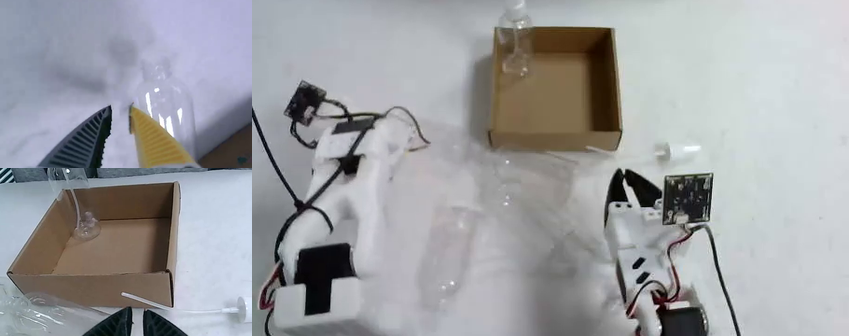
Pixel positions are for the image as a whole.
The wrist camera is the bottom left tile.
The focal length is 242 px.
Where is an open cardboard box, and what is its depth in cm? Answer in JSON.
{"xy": [94, 288], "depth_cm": 21.8}
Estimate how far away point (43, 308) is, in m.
0.247
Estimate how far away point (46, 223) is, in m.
0.270
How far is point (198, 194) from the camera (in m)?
0.363
